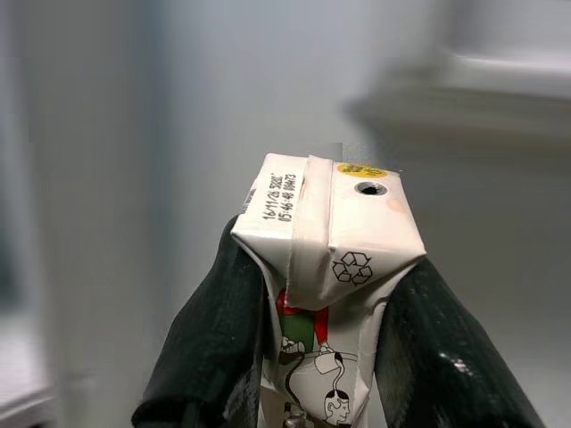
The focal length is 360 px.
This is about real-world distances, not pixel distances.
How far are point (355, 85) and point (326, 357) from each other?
122mm

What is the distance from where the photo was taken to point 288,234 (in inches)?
2.56

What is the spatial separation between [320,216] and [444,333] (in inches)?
1.14

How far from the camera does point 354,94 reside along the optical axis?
160 millimetres

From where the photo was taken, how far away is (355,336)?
7.2 centimetres

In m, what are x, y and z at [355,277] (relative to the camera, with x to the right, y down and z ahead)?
(0.013, 0.012, 0.066)

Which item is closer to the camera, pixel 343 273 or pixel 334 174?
pixel 343 273

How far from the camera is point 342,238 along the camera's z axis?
6.5cm

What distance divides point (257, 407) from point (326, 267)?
2.8 centimetres

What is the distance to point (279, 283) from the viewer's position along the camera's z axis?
2.70 inches

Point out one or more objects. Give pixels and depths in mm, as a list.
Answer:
- small carton (325,259): 64 mm

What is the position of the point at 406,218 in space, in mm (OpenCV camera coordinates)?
(24, 2, 71)

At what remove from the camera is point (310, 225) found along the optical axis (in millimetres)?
67

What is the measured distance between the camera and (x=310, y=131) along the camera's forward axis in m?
0.172

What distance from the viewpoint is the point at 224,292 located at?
0.060m

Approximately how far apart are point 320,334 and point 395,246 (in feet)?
0.078

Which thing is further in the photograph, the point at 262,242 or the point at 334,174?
the point at 334,174
